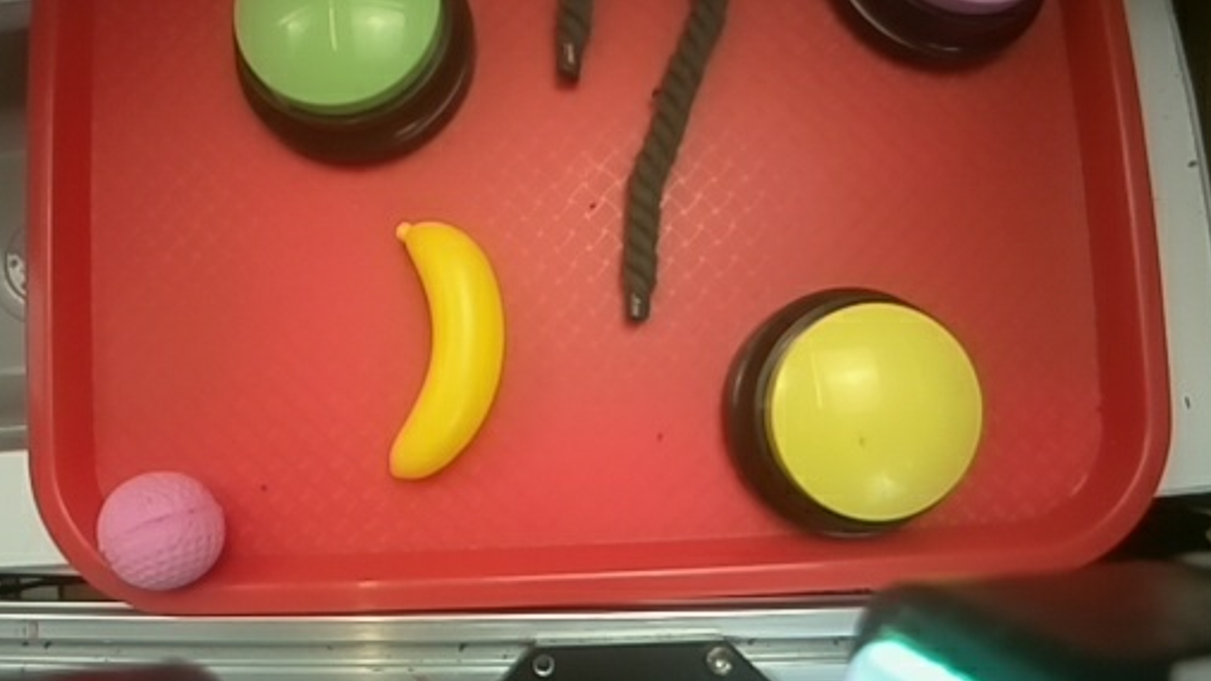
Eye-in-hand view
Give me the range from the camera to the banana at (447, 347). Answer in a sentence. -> The camera sees the banana at (447, 347) at a depth of 26.4 centimeters.
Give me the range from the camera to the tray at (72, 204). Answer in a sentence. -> The camera sees the tray at (72, 204) at a depth of 27.5 centimeters.
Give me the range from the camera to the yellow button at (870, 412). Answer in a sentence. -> The camera sees the yellow button at (870, 412) at a depth of 24.9 centimeters.
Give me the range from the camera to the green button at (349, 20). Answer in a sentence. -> The camera sees the green button at (349, 20) at a depth of 25.1 centimeters.
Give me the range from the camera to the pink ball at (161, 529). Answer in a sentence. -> The camera sees the pink ball at (161, 529) at a depth of 25.2 centimeters.
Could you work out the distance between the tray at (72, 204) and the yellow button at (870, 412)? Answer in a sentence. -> Going straight from the tray at (72, 204) to the yellow button at (870, 412) covers 28.6 centimeters.
